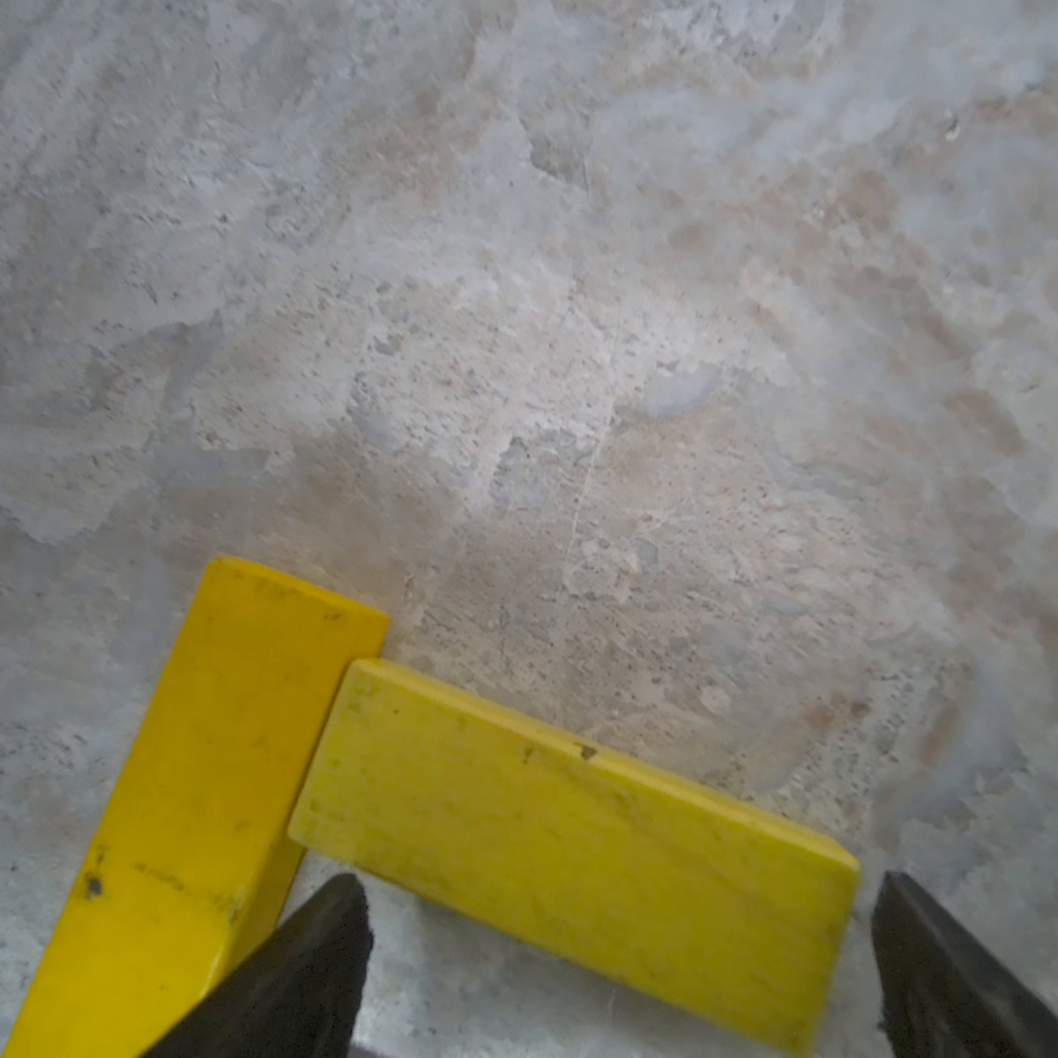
Prompt: The yellow block at (645,875) — depth?
Response: Close to 96mm.

Prompt: Along whichever side is longest, how long is the yellow block at (645,875)?
Response: Roughly 89mm at its longest.

